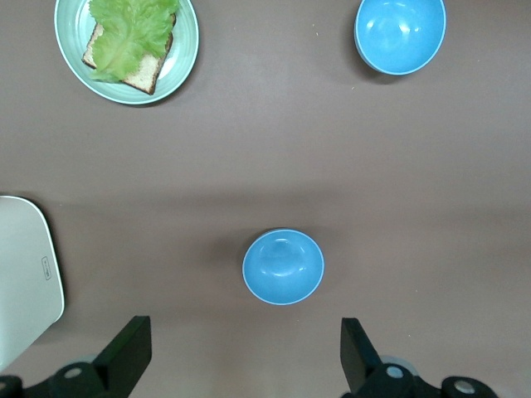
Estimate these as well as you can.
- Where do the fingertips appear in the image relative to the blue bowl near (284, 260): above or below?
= Below
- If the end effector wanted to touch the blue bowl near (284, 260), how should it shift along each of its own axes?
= Right by 1.6 inches, then down by 3.0 inches, then forward by 15.8 inches
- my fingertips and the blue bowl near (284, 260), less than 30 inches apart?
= Yes
